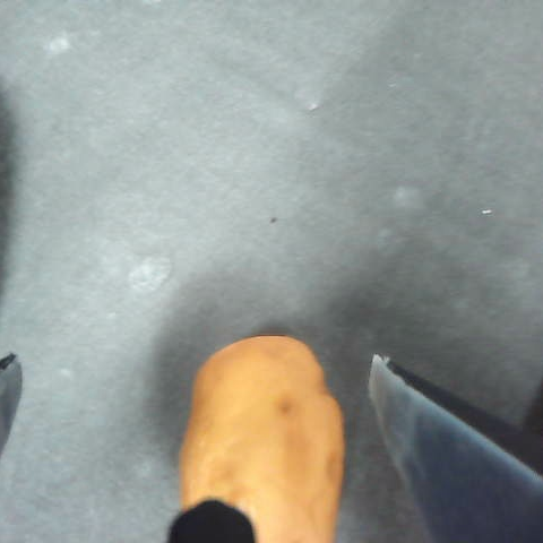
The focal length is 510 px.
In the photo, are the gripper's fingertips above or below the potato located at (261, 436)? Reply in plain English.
In the photo, the gripper's fingertips are above the potato located at (261, 436).
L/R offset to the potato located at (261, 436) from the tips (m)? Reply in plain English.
Taken left-right from the claw, the potato located at (261, 436) is located 0.02 meters right.
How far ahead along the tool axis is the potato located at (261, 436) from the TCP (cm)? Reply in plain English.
To be level with the potato located at (261, 436), the gripper must still advance 4 centimeters.
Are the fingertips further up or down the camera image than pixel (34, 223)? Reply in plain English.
In the camera image, the fingertips appear further down.
